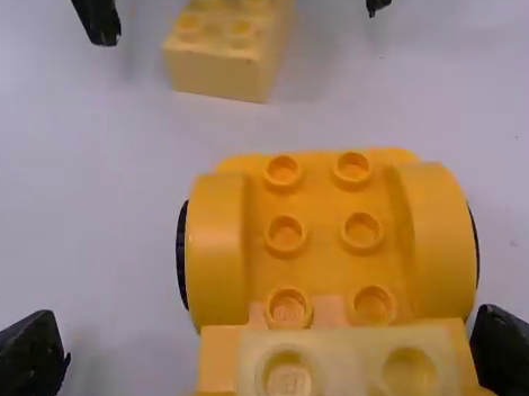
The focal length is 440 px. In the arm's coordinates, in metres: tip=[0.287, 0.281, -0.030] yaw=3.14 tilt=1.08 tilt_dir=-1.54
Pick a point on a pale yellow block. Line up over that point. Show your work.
Pale yellow block: pixel (352, 383)
Spot straight below the gripper: (266, 334)
Offset right in the picture ~ 0.014 m
Offset up in the picture ~ -0.016 m
Picture right, in the arm's axes = (cos(yaw), sin(yaw)) = (cos(3.14), sin(3.14)) = (-1.000, 0.002)
Picture up, in the arm's axes = (-sin(yaw), cos(yaw)) = (-0.002, -1.000)
Move = offset right * picture right + offset up * picture up = 0.014 * (-1.000, 0.002) + (-0.016) * (-0.002, -1.000) = (-0.014, 0.016) m
Goal = tip + move = (0.287, 0.281) + (-0.014, 0.016) = (0.273, 0.297) m
Distance to move = sqrt((-0.014)**2 + 0.016**2) = 0.021 m
Lined up already (within 0.02 m)? 0.021 >= 0.02, so no
